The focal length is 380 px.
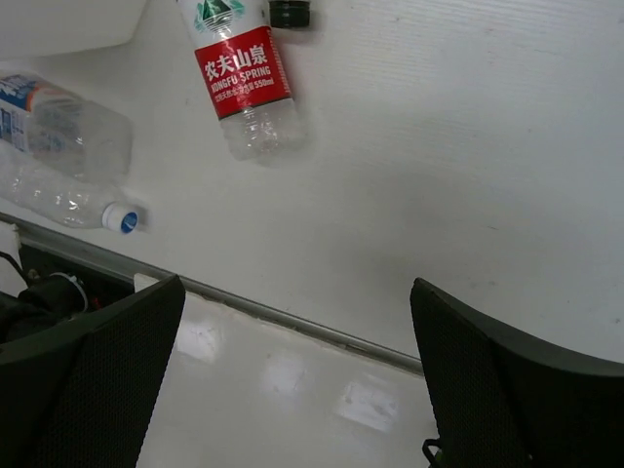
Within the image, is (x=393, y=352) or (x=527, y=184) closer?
(x=527, y=184)

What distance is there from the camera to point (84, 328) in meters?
0.092

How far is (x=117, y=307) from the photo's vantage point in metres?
0.107

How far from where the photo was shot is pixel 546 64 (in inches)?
10.32

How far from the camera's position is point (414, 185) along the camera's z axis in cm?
32.5

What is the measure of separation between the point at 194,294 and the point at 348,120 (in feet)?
0.911

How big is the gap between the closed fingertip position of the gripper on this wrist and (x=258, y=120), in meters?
0.180

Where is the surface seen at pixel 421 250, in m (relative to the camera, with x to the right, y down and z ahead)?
(0.099, 0.009, 0.346)

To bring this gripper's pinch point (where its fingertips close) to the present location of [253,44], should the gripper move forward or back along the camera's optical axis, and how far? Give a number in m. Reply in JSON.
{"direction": "forward", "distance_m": 0.127}

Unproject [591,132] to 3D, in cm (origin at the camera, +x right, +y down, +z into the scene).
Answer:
(19.9, -7.7, 26.8)

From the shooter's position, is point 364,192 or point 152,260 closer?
point 364,192

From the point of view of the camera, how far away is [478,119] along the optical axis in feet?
0.950

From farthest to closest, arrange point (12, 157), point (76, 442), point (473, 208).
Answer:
point (12, 157) > point (473, 208) > point (76, 442)

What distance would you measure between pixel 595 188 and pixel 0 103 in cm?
52.3

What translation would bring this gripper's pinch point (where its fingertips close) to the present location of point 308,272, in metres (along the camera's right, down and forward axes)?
(0.002, 0.017, 0.248)

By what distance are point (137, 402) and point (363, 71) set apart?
0.281 m

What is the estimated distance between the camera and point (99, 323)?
0.311ft

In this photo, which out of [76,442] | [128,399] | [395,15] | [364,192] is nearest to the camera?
[76,442]

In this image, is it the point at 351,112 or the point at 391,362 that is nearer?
the point at 351,112

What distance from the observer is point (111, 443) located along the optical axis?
0.097 meters

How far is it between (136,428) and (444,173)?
0.921 ft

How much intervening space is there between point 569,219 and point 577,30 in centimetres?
13.3

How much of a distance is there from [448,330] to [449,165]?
0.761ft

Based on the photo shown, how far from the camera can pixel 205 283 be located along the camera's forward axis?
0.453 metres

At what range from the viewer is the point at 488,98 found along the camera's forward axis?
0.282 metres

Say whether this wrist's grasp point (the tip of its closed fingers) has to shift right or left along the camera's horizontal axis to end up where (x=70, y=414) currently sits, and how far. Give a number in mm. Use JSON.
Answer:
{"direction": "left", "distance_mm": 46}

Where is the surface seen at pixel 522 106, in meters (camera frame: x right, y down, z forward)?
(0.153, -0.097, 0.277)
